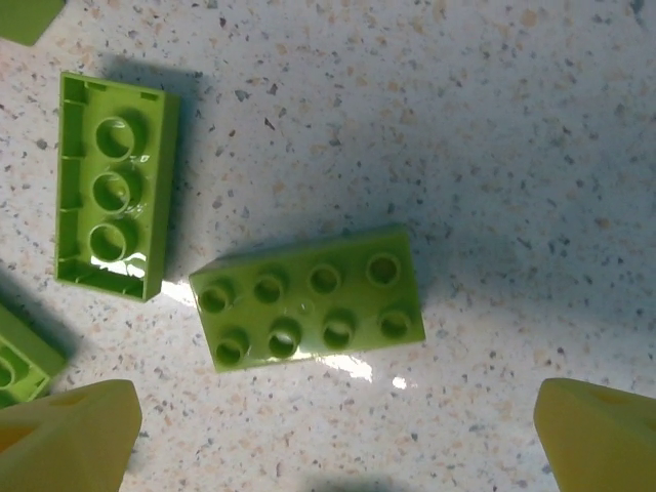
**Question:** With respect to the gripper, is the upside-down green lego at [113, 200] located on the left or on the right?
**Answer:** Left.

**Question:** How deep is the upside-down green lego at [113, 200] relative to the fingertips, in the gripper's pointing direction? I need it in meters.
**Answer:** 0.049 m.

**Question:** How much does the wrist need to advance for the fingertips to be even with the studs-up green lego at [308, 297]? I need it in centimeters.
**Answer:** 2.7 cm.

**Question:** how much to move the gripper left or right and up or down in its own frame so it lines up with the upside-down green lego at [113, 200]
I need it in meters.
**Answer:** Left: 0.069 m, then up: 0.031 m.

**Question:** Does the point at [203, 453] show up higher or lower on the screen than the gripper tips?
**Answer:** Lower.

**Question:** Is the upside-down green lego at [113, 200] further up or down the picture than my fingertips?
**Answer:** Up.

